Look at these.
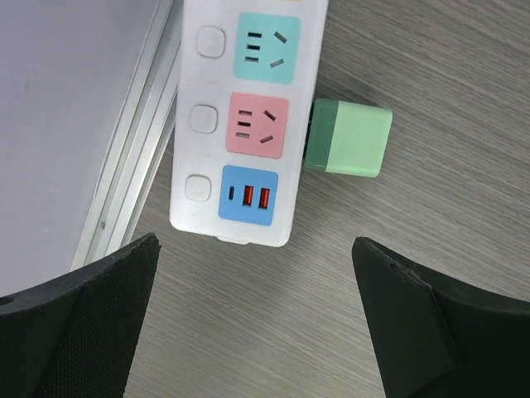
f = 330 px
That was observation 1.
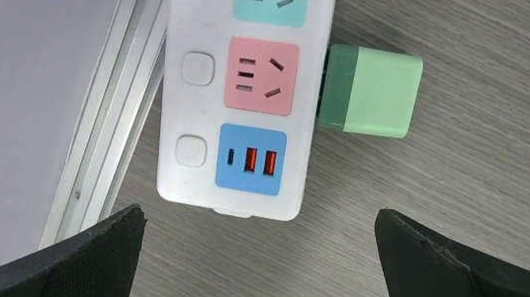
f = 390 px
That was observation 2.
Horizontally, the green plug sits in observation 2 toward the right.
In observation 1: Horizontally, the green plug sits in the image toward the right.
